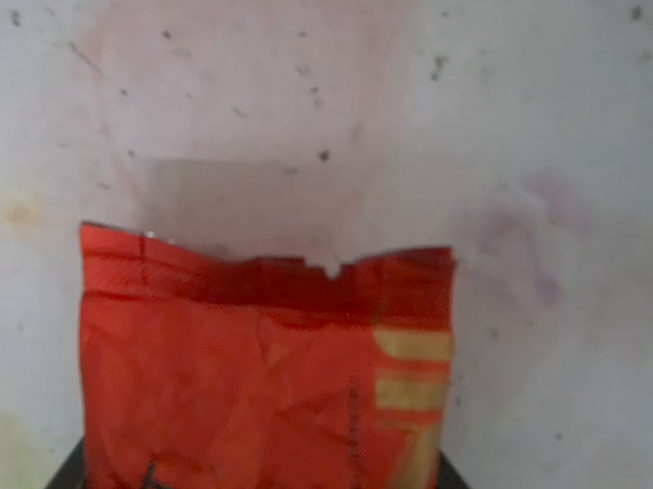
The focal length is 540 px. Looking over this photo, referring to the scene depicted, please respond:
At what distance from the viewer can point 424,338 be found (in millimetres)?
76

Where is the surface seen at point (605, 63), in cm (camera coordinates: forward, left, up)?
(9.2, -4.4, 2.8)

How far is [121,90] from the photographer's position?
3.29 inches

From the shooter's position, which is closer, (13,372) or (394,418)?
(394,418)

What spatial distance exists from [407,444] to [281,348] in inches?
0.80

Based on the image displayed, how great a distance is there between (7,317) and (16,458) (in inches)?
1.07

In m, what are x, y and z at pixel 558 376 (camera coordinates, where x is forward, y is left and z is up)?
(0.109, -0.040, -0.021)

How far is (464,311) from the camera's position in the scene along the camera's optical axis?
4.07 inches

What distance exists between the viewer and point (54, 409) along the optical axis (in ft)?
0.333

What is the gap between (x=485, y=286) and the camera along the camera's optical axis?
0.336 ft

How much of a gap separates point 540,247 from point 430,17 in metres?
0.042

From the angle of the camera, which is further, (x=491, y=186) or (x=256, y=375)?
(x=491, y=186)

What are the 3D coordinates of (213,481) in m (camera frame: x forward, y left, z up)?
(0.076, 0.016, -0.028)

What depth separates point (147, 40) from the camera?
0.081m

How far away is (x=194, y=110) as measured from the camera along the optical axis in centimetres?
8.6

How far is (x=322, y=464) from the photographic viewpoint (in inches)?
3.02

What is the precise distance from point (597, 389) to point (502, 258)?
3.0 cm

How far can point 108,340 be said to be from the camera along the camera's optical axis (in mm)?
72

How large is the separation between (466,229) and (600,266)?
0.024 metres

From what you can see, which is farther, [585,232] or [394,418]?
[585,232]

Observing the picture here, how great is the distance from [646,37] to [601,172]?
0.070 feet
